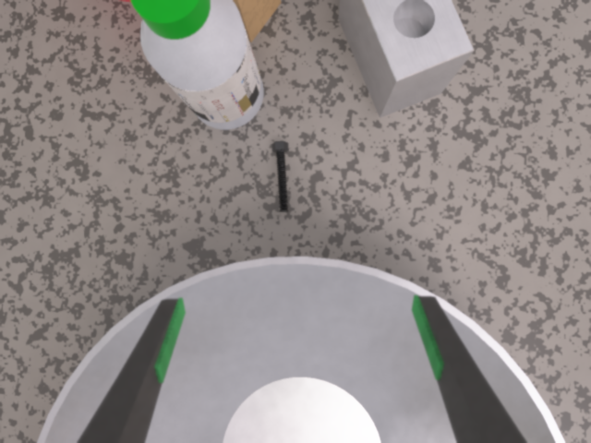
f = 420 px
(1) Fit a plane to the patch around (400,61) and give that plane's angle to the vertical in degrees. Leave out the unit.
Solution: 90
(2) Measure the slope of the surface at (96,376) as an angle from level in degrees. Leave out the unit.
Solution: 57
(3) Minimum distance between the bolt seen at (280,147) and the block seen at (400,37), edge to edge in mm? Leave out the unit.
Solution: 61
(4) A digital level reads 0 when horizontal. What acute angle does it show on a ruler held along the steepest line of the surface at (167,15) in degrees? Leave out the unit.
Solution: 0
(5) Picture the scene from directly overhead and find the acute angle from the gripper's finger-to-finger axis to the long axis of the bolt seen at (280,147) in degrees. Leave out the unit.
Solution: 87
